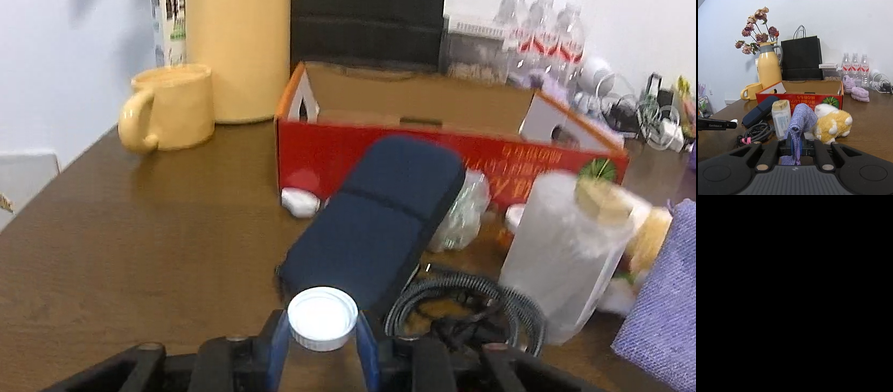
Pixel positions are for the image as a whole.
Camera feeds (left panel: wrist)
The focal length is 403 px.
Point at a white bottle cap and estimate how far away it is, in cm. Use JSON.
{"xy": [322, 317], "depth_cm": 14.4}
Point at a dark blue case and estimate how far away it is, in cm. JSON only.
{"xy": [381, 212], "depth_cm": 23.7}
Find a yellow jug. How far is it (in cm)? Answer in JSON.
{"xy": [241, 18], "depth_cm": 42.7}
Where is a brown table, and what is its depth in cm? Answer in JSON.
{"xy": [111, 250], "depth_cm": 26.9}
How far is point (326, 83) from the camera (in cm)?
49.5
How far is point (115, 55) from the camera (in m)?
0.688
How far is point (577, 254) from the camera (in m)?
0.180
